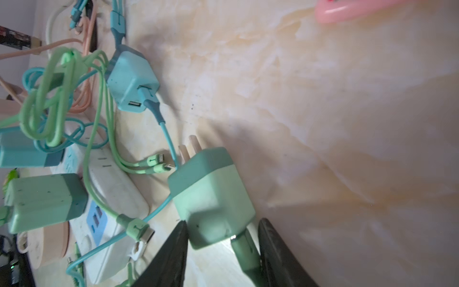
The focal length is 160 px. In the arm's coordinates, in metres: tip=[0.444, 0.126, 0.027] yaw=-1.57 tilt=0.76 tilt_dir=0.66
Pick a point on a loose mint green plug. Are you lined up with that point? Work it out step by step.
Loose mint green plug: pixel (211, 196)
Where the gripper would land, going straight down: (224, 229)
Gap right in the image ~ 0.001 m
Gap up in the image ~ 0.021 m
Image right, in the arm's axes = (cos(yaw), sin(yaw)) = (cos(-1.57), sin(-1.57)) = (0.001, -1.000)
Image up, in the arm's axes = (-sin(yaw), cos(yaw)) = (1.000, 0.001)
Move = gap right * image right + gap up * image up = 0.001 * (0.001, -1.000) + 0.021 * (1.000, 0.001) = (0.021, -0.001) m
Goal = tip + move = (0.444, 0.126) + (0.021, -0.001) = (0.465, 0.125) m
Length of the move = sqrt(0.021**2 + (-0.001)**2) = 0.021 m
Lined up (within 0.02 m)? 0.021 >= 0.02, so no
